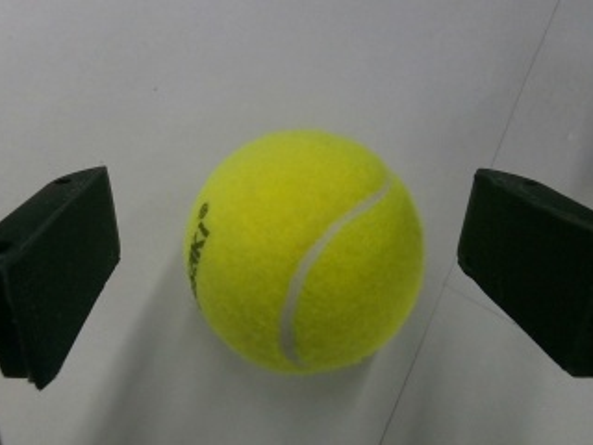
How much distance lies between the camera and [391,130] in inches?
6.91

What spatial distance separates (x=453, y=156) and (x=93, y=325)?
0.512 feet

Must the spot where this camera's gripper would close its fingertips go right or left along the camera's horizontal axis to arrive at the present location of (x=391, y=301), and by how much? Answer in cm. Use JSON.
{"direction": "right", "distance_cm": 2.6}

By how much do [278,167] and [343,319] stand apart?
36 mm

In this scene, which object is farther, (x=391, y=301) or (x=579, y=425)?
(x=579, y=425)

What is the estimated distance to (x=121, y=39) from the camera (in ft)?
0.537

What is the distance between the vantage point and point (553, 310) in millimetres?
76

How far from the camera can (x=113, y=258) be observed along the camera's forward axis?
92 mm

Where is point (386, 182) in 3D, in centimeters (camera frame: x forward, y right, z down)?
(9.8, 2.1, -1.0)

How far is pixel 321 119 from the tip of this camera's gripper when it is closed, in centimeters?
7.5

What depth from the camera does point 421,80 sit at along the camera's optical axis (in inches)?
7.36

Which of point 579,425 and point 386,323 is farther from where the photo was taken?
point 579,425

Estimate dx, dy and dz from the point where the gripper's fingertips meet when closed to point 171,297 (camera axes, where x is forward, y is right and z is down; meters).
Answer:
(0.029, -0.039, 0.031)

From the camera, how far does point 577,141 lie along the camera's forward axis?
19.3 centimetres

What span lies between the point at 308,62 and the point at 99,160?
0.322 ft

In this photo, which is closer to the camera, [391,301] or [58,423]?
[391,301]

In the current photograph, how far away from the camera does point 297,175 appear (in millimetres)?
89

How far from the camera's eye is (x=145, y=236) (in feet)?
0.463

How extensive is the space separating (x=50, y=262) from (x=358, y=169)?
67mm

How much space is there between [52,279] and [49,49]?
0.132 metres

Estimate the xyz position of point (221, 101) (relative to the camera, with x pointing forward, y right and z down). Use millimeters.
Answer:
(164, -31, -50)

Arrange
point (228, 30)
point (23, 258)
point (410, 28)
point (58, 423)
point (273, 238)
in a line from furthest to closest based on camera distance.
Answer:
point (410, 28) → point (228, 30) → point (58, 423) → point (273, 238) → point (23, 258)

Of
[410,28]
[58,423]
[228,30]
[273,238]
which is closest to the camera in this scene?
[273,238]

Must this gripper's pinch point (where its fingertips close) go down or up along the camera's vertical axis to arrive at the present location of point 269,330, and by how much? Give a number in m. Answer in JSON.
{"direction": "down", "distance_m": 0.029}

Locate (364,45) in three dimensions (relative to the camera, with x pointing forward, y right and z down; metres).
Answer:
(0.187, 0.031, -0.081)

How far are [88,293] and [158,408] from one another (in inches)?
2.49

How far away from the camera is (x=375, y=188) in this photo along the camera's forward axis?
0.094 meters
